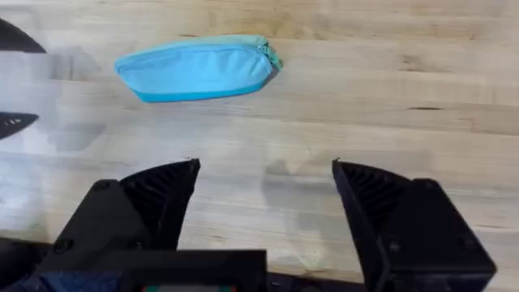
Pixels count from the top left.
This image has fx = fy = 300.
1. What gripper opening do I need for the bag? Report lengths in centimeters.
Approximately 9.4 cm.
2. How long would the bag be if I held it up to a ruler? Report lengths in centimeters.
About 24.1 cm.
